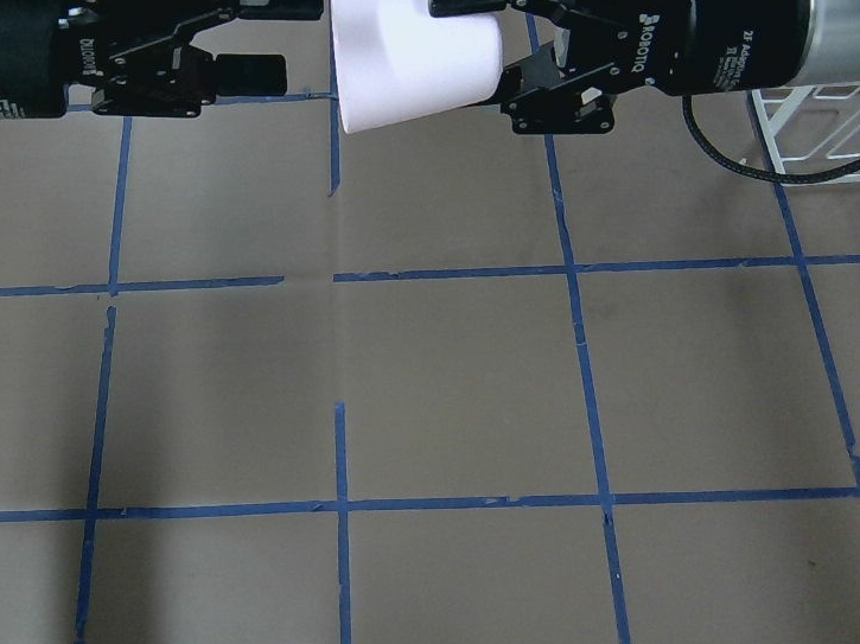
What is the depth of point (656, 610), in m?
0.73
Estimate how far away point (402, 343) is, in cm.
84.9
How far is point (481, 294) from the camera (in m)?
0.87
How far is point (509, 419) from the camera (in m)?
0.81
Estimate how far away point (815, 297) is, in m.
0.84
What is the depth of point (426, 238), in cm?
89.9
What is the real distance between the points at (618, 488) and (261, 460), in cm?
33.9
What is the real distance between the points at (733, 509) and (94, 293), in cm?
67.0
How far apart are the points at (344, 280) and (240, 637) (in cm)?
36.3
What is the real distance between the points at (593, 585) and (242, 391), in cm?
37.4
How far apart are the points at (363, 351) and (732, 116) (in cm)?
50.5
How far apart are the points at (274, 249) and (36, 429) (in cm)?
30.8
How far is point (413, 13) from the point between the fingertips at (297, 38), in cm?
6.1
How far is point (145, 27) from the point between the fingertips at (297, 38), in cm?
8.0
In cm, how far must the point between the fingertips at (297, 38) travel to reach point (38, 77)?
12.6
